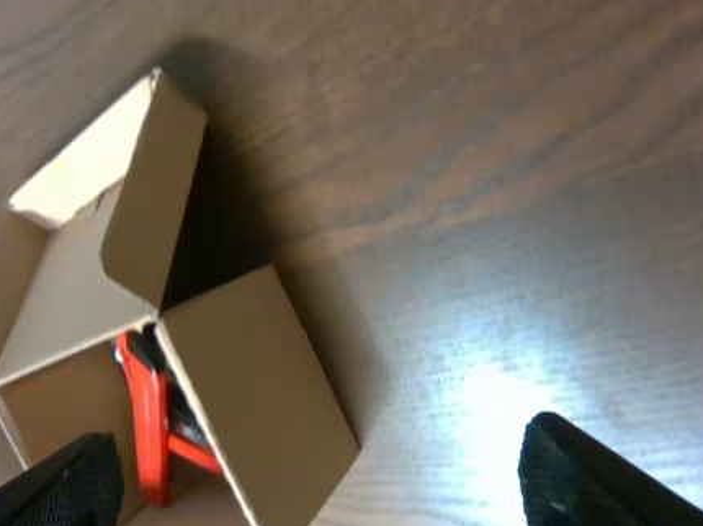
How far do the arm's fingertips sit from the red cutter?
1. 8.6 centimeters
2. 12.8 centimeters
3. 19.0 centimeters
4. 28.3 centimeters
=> 4. 28.3 centimeters
